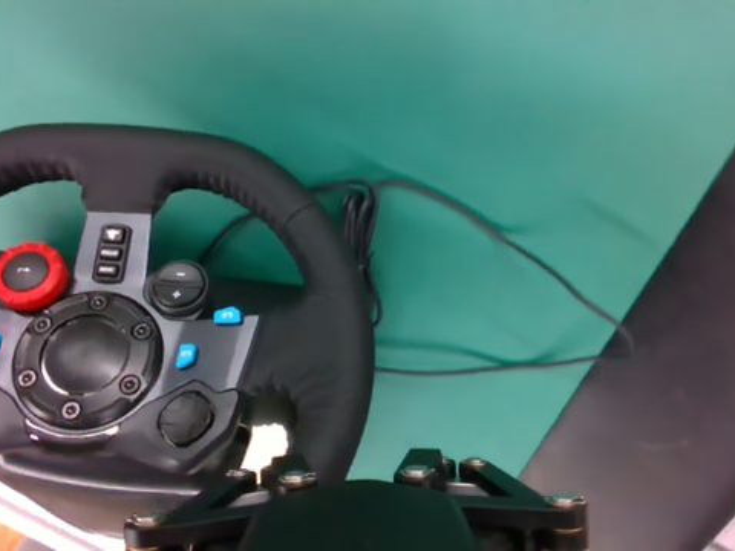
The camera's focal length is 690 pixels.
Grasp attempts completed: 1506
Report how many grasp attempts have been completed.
1506 grasp attempts
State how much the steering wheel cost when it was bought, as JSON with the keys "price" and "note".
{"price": null, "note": "The photo can't show what the steering wheel cost."}
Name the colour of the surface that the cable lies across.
Green
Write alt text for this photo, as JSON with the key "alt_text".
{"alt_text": "A gaming-style steering wheel with buttons and a loose cable beside it, seen from above with a gripper at the bottom edge."}
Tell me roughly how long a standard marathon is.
A standard marathon is about 42.2 kilometres long.
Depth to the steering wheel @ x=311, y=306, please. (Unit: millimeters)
336 mm
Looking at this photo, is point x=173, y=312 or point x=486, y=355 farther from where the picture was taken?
Point x=486, y=355
